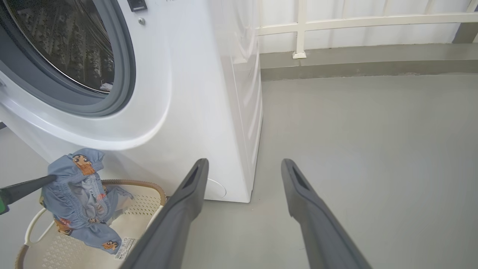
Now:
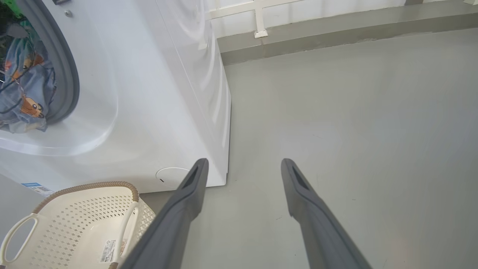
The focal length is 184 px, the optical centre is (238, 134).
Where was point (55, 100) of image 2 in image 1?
[109, 95]
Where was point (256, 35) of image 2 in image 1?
[294, 56]
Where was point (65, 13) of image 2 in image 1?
[139, 20]
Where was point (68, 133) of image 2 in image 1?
[113, 127]
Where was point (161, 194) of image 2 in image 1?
hidden
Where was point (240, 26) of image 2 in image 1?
[279, 46]
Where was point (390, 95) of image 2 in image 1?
[434, 134]
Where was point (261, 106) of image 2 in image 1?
[293, 126]
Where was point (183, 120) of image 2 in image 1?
[227, 132]
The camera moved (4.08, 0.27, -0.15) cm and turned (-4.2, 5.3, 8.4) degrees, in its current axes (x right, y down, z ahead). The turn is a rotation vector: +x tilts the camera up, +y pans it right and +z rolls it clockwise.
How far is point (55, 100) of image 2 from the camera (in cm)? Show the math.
Match in image 1: (109, 95)
Lens distortion: too large to triangulate
Depth by eye ~ 28.7 cm
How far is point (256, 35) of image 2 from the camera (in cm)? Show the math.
Match in image 1: (294, 56)
Lens distortion: small
Corrected for the turn = (294, 56) rotated by (4.2, -5.3, -8.4) degrees = (265, 35)
Parallax in x = 265 - 256 = 9 px, too small to triangulate
Depth by eye ~ 90.0 cm
